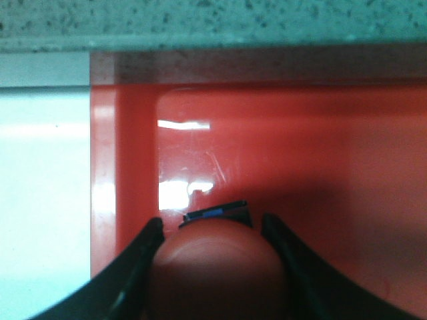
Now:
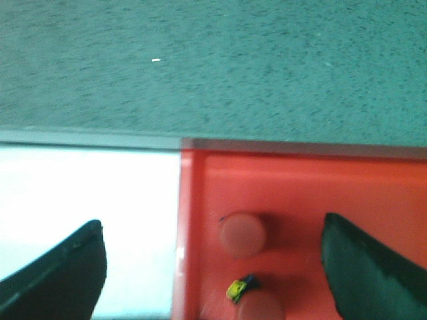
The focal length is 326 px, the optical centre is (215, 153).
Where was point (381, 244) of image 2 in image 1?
on the gripper
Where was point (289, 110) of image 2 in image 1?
out of view
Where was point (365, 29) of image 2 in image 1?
out of view
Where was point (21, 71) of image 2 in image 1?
out of view
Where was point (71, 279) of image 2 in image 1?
on the gripper
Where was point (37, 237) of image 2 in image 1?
out of view
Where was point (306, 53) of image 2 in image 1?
out of view
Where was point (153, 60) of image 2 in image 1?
out of view
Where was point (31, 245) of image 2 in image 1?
out of view
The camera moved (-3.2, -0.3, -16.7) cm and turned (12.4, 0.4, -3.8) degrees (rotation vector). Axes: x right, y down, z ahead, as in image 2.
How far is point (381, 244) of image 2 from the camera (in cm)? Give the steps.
In image 1: it moves with the camera, so can't triangulate
Depth: about 8.9 cm
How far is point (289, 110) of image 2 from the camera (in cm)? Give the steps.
In image 1: out of view, so can't triangulate
Depth: about 26.2 cm
